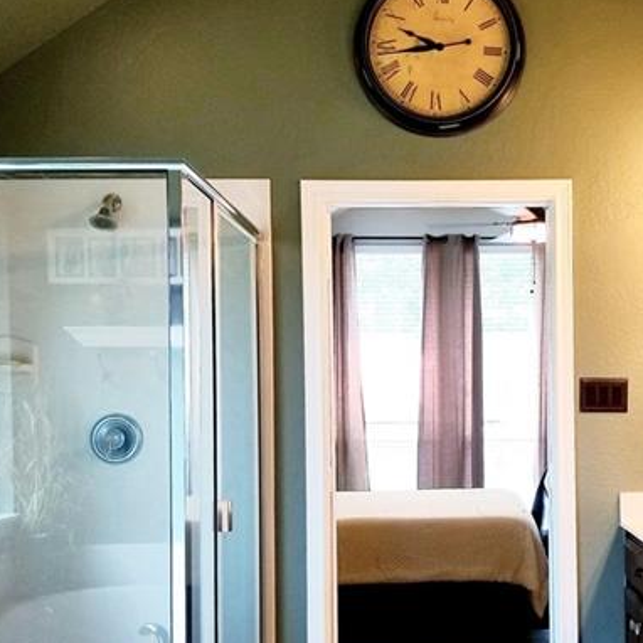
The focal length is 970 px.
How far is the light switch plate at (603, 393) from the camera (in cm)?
341.1
